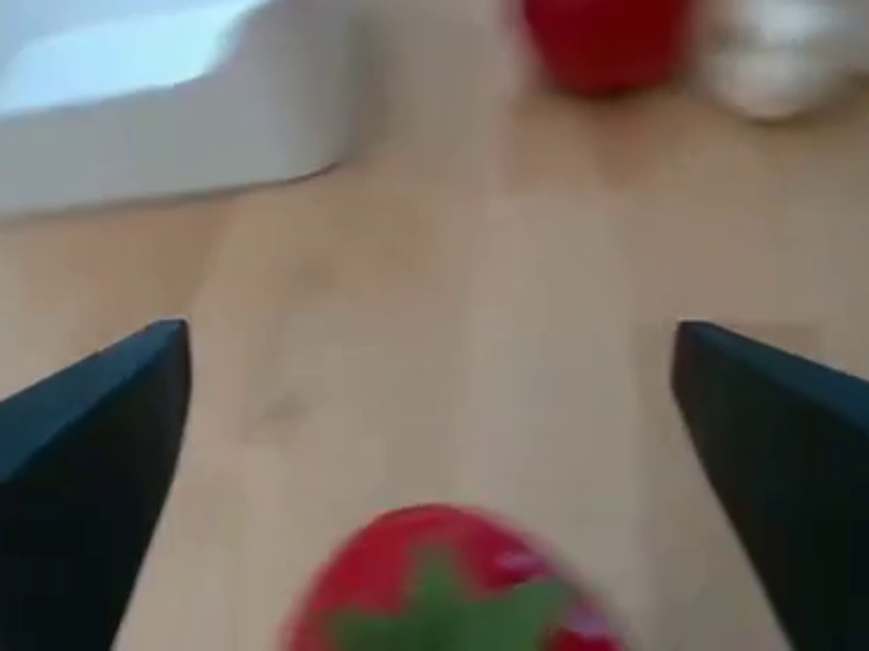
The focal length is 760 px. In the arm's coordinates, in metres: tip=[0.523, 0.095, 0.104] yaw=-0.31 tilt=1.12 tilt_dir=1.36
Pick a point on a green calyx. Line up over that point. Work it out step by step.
Green calyx: at (452, 616)
Where the gripper would land: (474, 502)
Offset right in the image ≈ -0.006 m
Offset up in the image ≈ -0.022 m
Image right, in the arm's axes = (cos(yaw), sin(yaw)) = (cos(-0.31), sin(-0.31)) = (0.952, -0.305)
Image up, in the arm's axes = (-sin(yaw), cos(yaw)) = (0.305, 0.952)
Move = offset right × image right + offset up × image up = -0.006 × (0.952, -0.305) + (-0.022) × (0.305, 0.952) = (-0.012, -0.019) m
Goal = tip + move = (0.523, 0.095) + (-0.012, -0.019) = (0.511, 0.076) m
Distance to move = √((-0.012)² + (-0.019)²) = 0.022 m
Lined up to begin with (within 0.02 m)? 0.022 ≥ 0.02, so no
